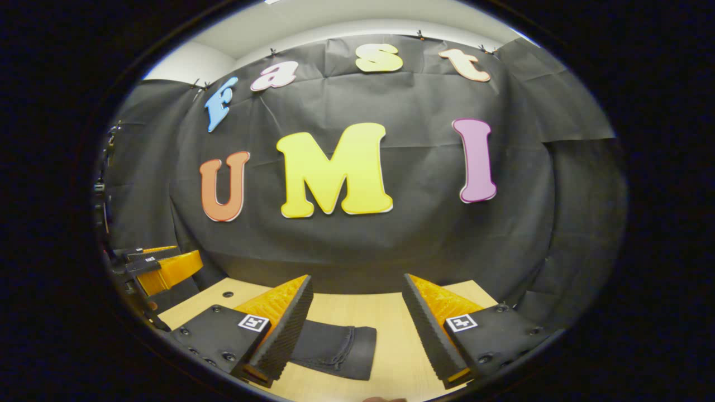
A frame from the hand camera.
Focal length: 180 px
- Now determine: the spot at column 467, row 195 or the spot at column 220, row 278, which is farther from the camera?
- Probably the spot at column 220, row 278.
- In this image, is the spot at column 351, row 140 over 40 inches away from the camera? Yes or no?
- no
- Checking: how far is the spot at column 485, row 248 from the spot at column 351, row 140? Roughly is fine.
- It comes to 27 inches.
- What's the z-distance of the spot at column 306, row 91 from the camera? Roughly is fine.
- The depth is 25 inches.
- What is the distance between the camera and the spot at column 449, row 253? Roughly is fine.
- I'd estimate 23 inches.
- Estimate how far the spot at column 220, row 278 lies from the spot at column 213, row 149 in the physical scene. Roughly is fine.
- That's roughly 32 inches.
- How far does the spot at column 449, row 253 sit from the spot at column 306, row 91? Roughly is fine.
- My estimate is 38 inches.
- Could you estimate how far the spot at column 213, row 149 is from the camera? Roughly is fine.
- About 27 inches from the camera.
